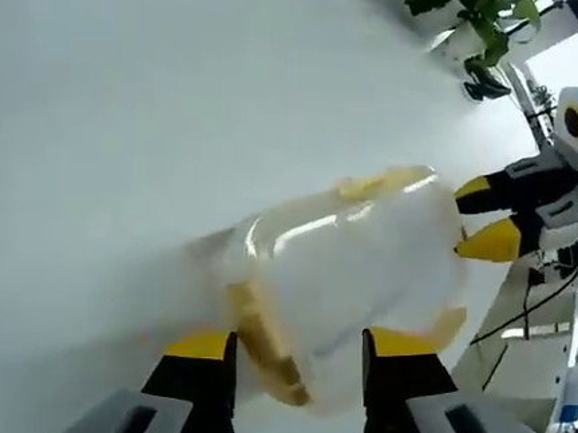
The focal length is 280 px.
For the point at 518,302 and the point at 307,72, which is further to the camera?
the point at 518,302

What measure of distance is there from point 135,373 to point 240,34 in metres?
0.281

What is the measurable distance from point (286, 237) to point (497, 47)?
0.561 m

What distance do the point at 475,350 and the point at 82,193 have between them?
249.6 centimetres

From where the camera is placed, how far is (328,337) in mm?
195

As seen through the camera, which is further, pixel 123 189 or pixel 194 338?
pixel 123 189

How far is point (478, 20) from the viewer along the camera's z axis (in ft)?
1.157

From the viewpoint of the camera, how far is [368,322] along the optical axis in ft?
0.703

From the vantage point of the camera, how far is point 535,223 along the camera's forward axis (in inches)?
5.64

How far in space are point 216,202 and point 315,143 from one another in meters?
0.102

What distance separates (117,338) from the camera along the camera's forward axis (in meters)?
0.132

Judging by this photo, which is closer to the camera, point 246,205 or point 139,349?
point 139,349

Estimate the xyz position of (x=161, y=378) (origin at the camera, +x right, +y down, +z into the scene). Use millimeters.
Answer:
(-40, 50, 71)

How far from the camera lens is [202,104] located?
19.2 cm

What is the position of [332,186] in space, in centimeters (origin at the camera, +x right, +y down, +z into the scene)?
(3.6, -2.5, 23.3)

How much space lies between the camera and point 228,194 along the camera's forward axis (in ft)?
0.617

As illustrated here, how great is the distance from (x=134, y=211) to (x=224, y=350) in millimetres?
107

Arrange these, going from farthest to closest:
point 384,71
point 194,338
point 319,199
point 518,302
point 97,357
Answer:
point 518,302
point 384,71
point 319,199
point 97,357
point 194,338

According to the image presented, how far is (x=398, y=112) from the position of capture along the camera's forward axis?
1.029ft

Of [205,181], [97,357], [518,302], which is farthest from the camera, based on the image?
[518,302]

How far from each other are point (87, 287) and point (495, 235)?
0.866 ft

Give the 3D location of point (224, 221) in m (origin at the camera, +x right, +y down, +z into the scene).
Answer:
(-0.042, 0.003, 0.182)

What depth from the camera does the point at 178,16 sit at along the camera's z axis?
7.67 inches
